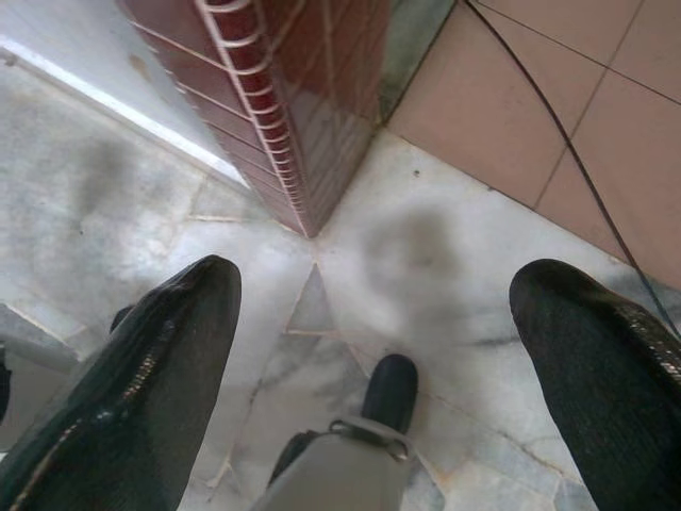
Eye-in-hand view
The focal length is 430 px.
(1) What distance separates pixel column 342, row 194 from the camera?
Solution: about 672 millimetres
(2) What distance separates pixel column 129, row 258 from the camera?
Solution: about 671 millimetres
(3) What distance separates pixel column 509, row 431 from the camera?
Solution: about 630 millimetres
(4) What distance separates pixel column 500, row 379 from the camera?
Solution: about 641 millimetres
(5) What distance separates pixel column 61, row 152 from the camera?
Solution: about 693 millimetres
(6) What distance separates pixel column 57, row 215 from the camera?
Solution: about 682 millimetres
